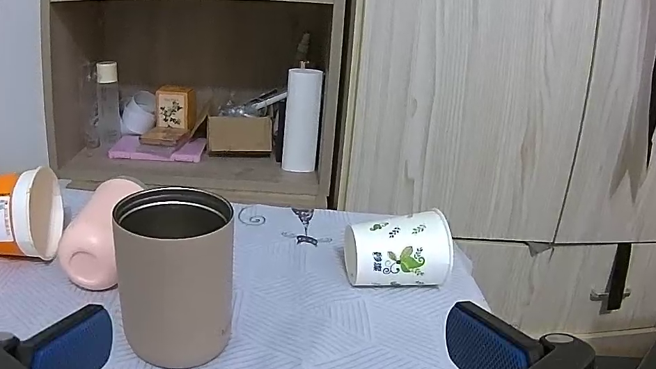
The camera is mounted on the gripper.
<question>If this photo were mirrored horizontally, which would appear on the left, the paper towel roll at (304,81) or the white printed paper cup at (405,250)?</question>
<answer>the white printed paper cup</answer>
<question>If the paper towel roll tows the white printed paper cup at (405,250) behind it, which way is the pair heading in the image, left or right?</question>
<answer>left</answer>
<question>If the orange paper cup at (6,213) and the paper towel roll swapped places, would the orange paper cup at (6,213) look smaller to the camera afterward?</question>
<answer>yes</answer>
